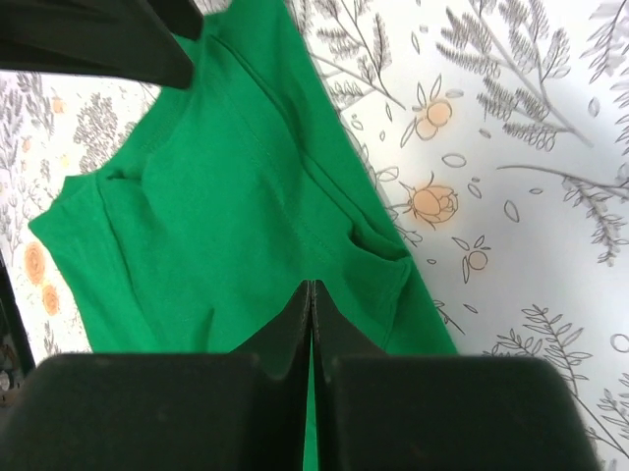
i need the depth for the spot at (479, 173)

15.6 cm.

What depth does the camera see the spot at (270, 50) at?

18.3 cm.

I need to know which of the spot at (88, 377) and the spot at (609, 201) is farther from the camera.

The spot at (609, 201).

